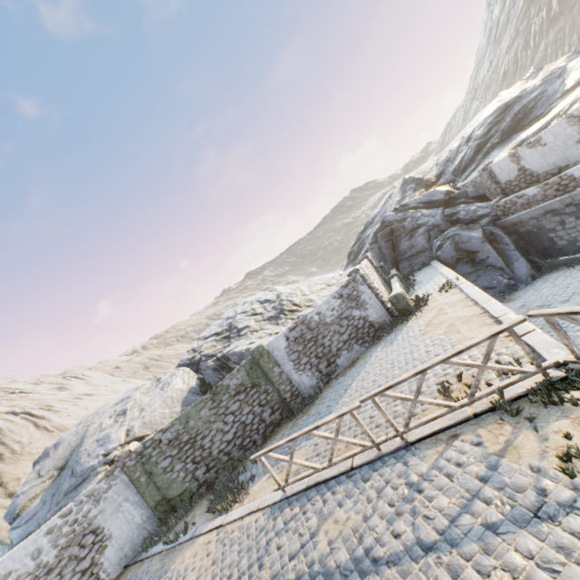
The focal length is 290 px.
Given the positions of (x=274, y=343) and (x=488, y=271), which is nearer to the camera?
(x=274, y=343)

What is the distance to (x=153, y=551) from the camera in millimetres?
9648

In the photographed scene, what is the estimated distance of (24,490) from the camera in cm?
1390

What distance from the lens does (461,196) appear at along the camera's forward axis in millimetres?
19875

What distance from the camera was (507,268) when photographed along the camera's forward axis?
649 inches

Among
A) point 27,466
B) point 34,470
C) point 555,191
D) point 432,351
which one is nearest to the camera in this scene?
point 432,351

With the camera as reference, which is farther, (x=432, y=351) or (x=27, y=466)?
(x=27, y=466)

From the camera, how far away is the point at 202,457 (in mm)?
11461

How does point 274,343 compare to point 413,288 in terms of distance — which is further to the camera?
point 413,288

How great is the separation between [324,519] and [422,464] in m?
2.28

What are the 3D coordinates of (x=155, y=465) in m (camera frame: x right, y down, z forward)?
(-5.17, 6.74, 11.14)

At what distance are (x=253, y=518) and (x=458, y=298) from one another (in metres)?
10.0

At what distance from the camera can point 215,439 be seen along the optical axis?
11.6 meters

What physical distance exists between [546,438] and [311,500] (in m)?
4.81

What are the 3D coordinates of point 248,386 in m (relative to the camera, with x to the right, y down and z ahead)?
(-1.73, 4.06, 12.19)

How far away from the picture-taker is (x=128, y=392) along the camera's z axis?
17688 millimetres

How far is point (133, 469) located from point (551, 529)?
12.4 m

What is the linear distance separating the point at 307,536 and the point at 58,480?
46.5 ft

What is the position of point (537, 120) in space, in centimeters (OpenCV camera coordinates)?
(1874, -1284, 2192)

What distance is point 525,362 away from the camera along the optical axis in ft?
19.3

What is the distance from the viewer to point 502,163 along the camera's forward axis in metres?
16.2

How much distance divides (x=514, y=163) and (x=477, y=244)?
451 centimetres

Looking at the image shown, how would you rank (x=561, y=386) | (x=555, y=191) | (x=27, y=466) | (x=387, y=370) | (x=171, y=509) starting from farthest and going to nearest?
(x=27, y=466) → (x=555, y=191) → (x=171, y=509) → (x=387, y=370) → (x=561, y=386)
